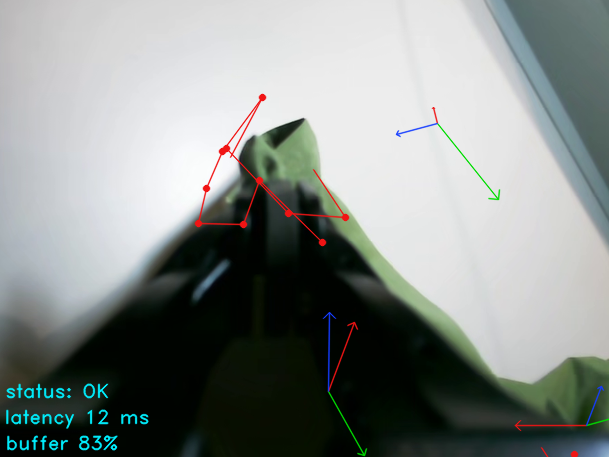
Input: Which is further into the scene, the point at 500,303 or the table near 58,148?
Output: I think the point at 500,303.
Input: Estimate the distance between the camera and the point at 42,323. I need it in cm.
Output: 16.1 centimeters from the camera.
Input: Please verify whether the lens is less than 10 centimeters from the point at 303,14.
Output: Nope
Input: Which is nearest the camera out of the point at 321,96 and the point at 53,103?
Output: Looks like the point at 53,103.
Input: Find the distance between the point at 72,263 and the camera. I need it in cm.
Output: Depth: 17.5 centimeters.
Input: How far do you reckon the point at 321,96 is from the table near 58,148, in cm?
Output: roughly 20.4 centimeters
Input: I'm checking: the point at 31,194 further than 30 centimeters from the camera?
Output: Nope
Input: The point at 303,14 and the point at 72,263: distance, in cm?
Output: Roughly 27.4 centimeters.
